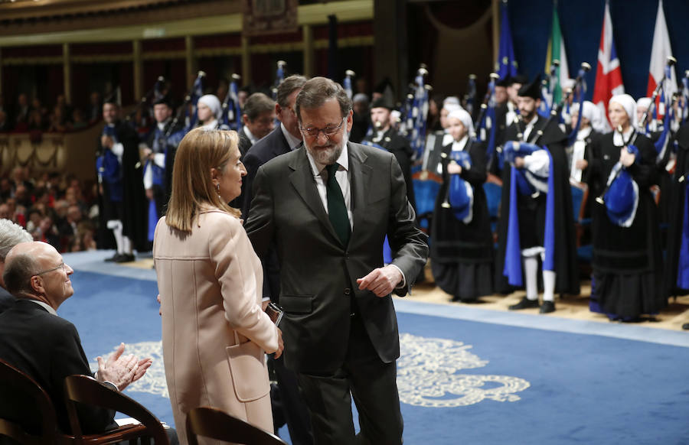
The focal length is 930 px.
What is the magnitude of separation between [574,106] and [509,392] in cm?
434

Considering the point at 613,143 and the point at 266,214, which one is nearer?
the point at 266,214

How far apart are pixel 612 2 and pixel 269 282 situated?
8181 mm

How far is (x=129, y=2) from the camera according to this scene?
57.2 feet

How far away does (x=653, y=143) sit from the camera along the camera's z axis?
719cm

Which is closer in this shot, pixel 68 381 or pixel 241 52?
pixel 68 381

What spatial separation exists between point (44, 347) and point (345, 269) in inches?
37.6

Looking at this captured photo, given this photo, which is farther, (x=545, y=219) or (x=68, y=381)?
(x=545, y=219)

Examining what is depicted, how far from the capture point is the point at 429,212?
353 inches

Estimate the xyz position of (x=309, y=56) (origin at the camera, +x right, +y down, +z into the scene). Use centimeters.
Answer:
(-59, -284, 1595)

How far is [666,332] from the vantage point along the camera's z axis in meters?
6.64

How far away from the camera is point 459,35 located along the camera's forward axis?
12734 millimetres

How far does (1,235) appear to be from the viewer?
3486 mm

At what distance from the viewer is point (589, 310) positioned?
7496 mm

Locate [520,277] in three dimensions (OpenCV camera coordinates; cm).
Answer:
(145, 46, 772)

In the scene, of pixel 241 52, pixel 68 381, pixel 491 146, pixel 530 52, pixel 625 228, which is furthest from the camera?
pixel 241 52

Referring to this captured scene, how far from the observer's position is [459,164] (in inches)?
306

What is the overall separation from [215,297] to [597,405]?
9.58ft

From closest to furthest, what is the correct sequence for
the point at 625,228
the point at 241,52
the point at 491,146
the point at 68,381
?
1. the point at 68,381
2. the point at 625,228
3. the point at 491,146
4. the point at 241,52

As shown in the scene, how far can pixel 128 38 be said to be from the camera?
733 inches

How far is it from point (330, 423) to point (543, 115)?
6138 millimetres

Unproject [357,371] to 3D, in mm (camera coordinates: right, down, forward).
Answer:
(44, 489, 3055)

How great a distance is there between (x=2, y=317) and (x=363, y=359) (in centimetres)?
114
